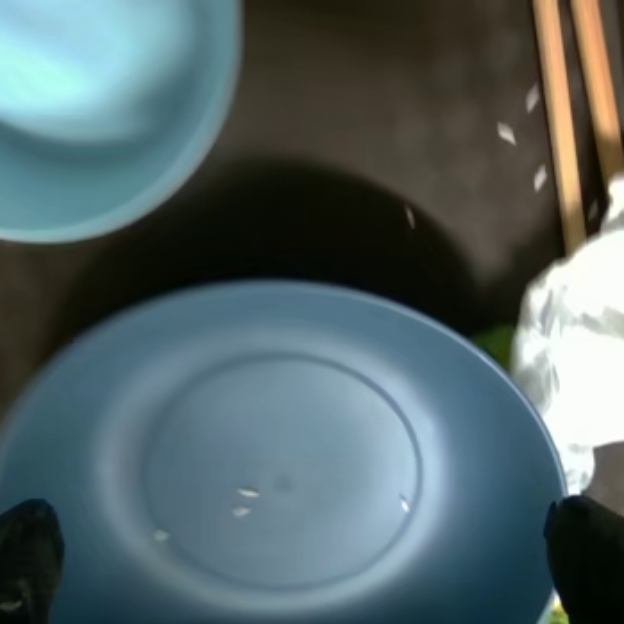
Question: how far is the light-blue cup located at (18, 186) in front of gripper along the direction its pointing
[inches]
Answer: 4.3

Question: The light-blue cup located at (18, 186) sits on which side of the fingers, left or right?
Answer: left

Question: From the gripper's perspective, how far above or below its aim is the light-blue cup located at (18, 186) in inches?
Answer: 1.2 up

